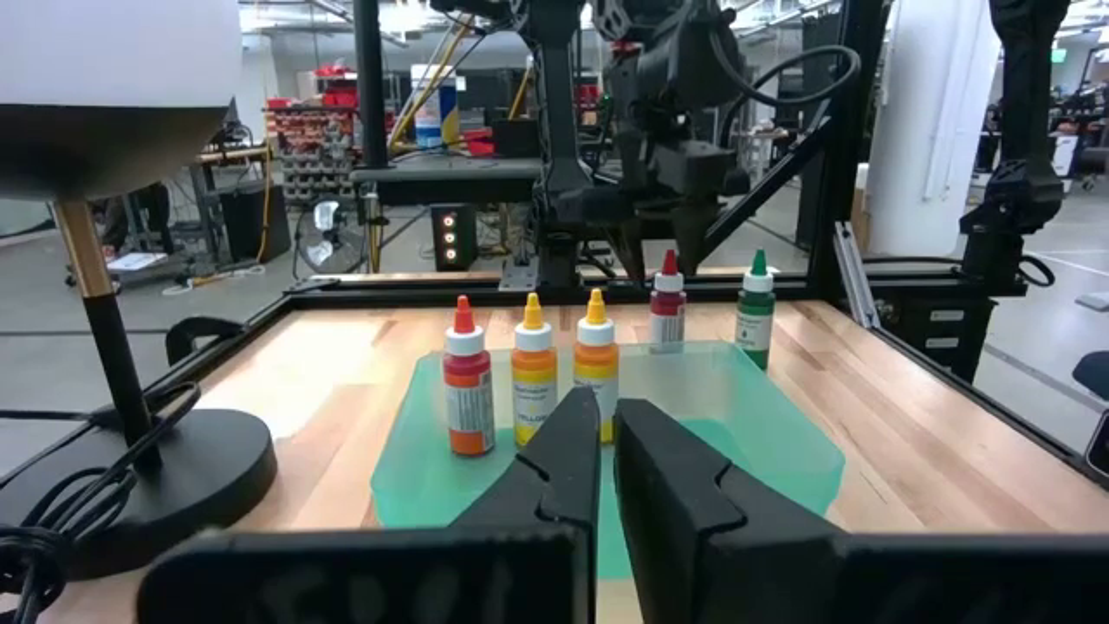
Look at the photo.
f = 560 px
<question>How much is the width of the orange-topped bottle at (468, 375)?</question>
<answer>3 centimeters</answer>
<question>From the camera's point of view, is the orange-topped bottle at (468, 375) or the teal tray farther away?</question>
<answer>the teal tray</answer>
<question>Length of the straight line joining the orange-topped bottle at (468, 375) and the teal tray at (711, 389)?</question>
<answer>21 centimeters</answer>
